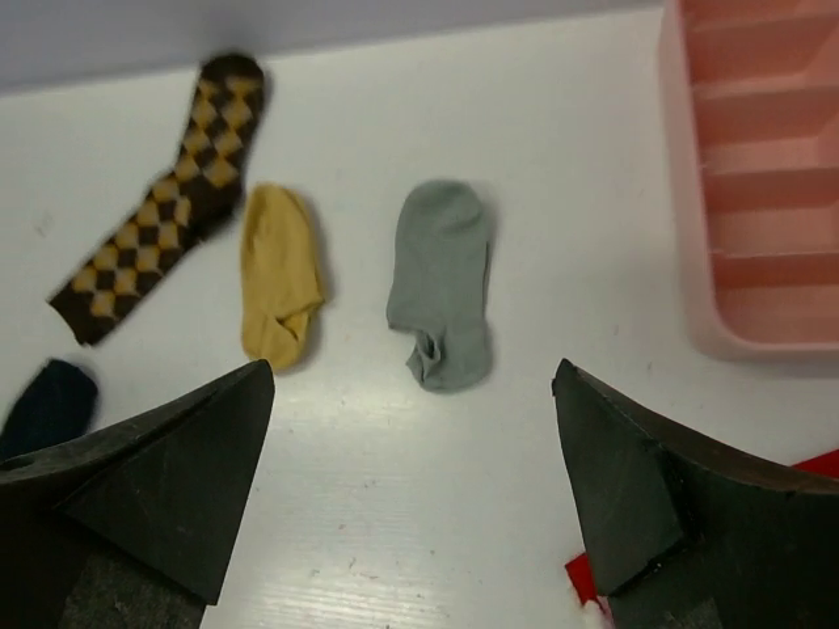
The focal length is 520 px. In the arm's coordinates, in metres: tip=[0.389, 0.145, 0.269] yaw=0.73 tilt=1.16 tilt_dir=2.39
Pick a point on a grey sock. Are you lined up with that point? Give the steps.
Grey sock: at (435, 302)
Spot straight below the gripper: (499, 425)
Error right in the picture ~ -0.047 m
Error up in the picture ~ 0.097 m
Picture right, in the arm's axes = (cos(yaw), sin(yaw)) = (cos(0.73), sin(0.73)) = (0.745, 0.667)
Picture up, in the arm's axes = (-sin(yaw), cos(yaw)) = (-0.667, 0.745)
Move = error right * picture right + error up * picture up = -0.047 * (0.745, 0.667) + 0.097 * (-0.667, 0.745) = (-0.100, 0.041) m
Goal = tip + move = (0.389, 0.145) + (-0.100, 0.041) = (0.289, 0.186) m
Distance to move = sqrt((-0.100)**2 + 0.041**2) = 0.108 m
Lined up (within 0.02 m)? 0.108 >= 0.02, so no
